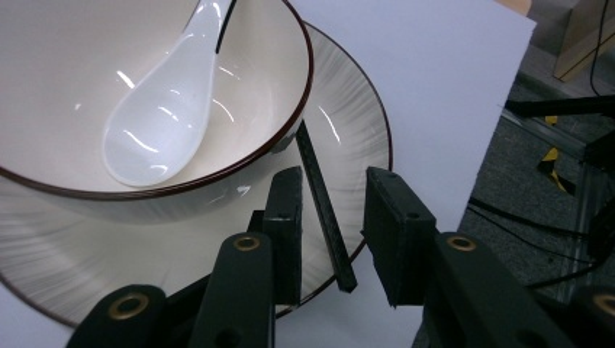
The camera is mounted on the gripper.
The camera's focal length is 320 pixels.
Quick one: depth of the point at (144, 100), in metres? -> The point at (144, 100) sits about 0.137 metres away.
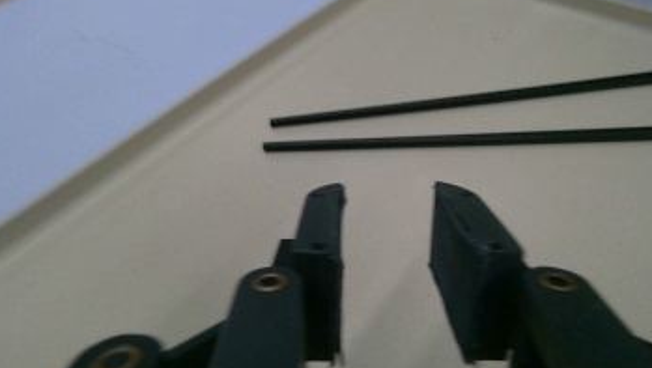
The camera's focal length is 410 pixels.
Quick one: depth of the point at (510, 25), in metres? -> The point at (510, 25) sits about 0.257 metres away.
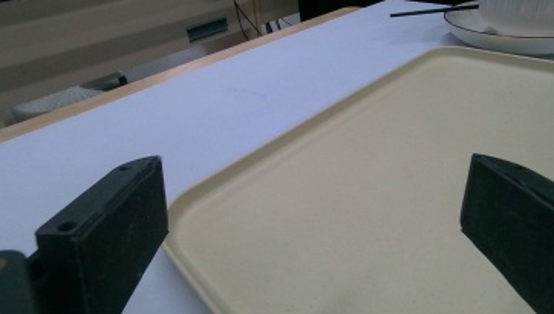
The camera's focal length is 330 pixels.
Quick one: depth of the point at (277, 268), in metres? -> The point at (277, 268) sits about 0.176 metres away.
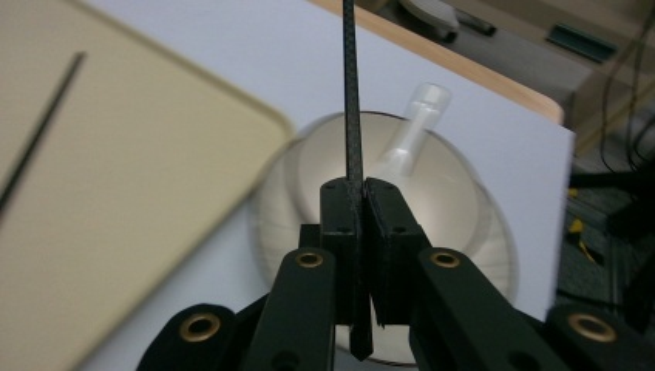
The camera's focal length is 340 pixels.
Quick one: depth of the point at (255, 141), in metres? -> The point at (255, 141) sits about 0.278 metres away.
